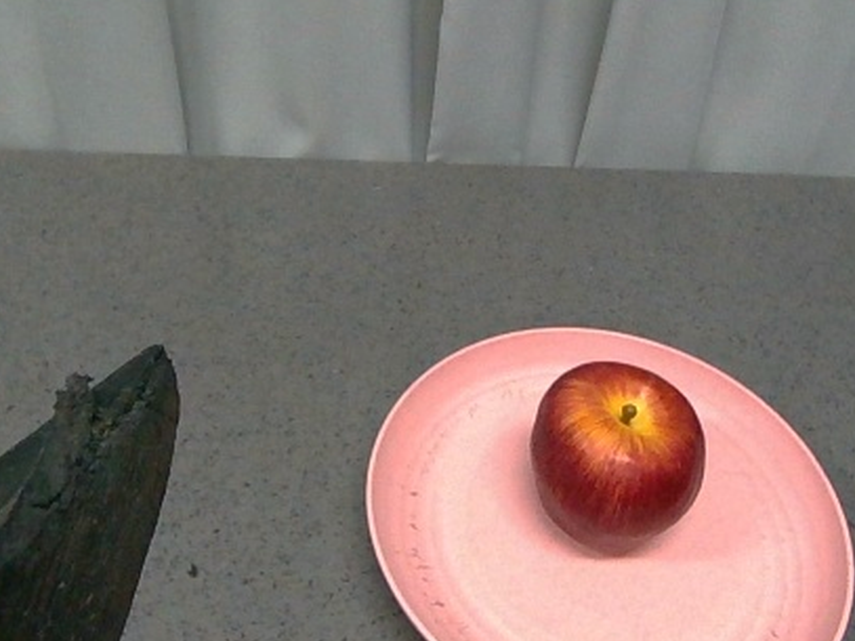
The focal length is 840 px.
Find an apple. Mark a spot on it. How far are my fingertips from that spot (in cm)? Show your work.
Where the fingertips would meet: at (526, 377), depth: about 10.2 cm
Apple: at (618, 438), depth: about 36.4 cm
Ahead = object depth - fingertip depth = 36.4 - 10.2 = 26.2 cm
Right of the fingertips: about 6.6 cm
Down from the fingertips: about 7.4 cm
Straight-line distance = sqrt(ahead^2 + right^2 + down^2) = sqrt(26.2^2 + 6.6^2 + 7.4^2) = 28.0 cm
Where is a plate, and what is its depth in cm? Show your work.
Position in the image: (721, 621)
Opposite edges: (368, 522), (845, 522)
Apparent span = 845 - 368 = 477 px
True span: about 22.3 cm
Depth = focal length * true span / apparent span = 840 * 22.3 / 477 = 39.3 cm
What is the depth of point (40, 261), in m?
0.56
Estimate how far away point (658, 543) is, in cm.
39.8
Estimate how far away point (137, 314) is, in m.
0.53
